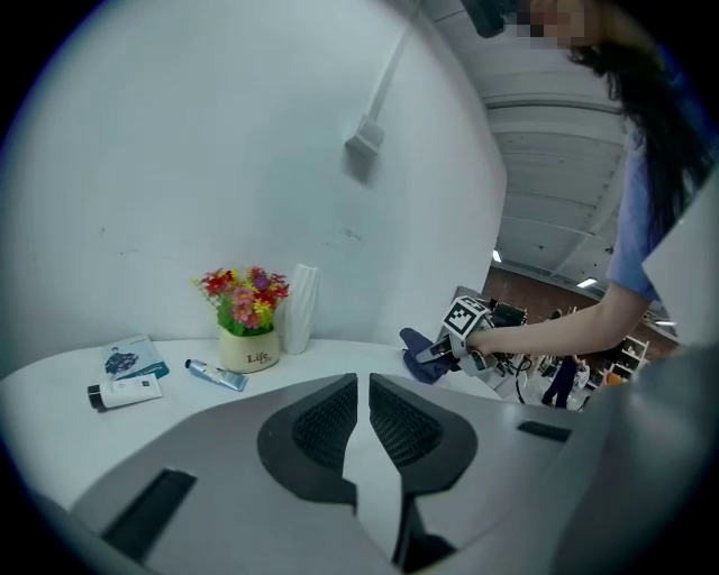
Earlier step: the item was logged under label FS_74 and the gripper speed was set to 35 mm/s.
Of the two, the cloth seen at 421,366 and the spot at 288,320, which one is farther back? cloth seen at 421,366
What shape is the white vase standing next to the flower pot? It is tall and narrow, with a ridged, pleated-looking surface.
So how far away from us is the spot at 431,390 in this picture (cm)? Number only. 8.3
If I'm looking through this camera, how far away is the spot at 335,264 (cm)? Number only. 45.9
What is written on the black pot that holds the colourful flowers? The pot is cream, not black; it says "Life".
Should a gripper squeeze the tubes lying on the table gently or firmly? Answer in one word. Gently
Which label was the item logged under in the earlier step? Label FS_74
